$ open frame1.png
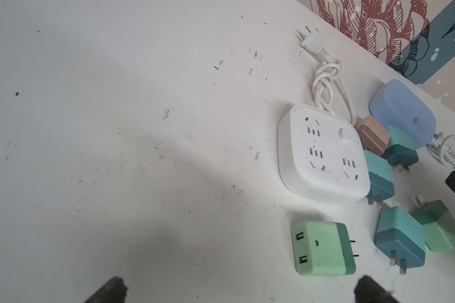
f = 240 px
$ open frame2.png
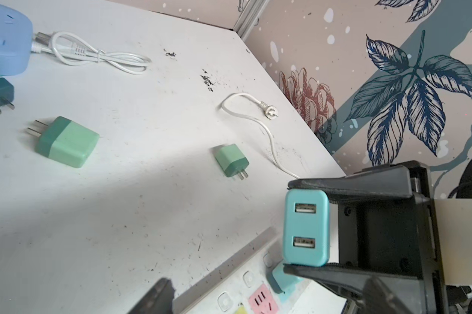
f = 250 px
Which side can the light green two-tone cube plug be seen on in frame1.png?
right
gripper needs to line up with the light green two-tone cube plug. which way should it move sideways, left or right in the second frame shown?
left
